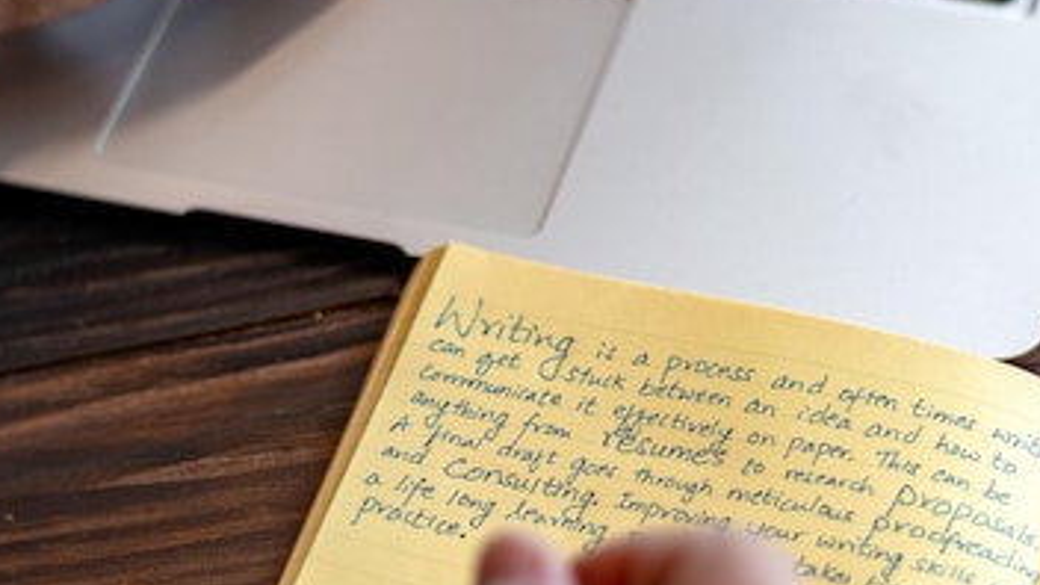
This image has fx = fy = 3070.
Input: Distance between the surface at (276,205) and the laptop trackpad at pixel (370,87) please
Answer in centimetres.
Output: roughly 4.0 cm
Input: What's the z-distance of the laptop trackpad at pixel (370,87) from the camera, in centimetres?
Output: I'd say 70.8 cm.
Input: Depth of the surface at (276,205) from the viewer, in centimetres?
Output: About 68.8 cm.
Input: How far off is the surface at (483,391) from whoever took this picture, in centimetres?
Output: The surface at (483,391) sits about 64.1 cm away.
Input: I'd like the distance from the camera to the surface at (692,382). Answer in centimetres.
Output: Maybe 63.5 cm.
Input: distance camera the surface at (613,78)
Answer in centimetres.
Output: Estimated at 69.9 cm.
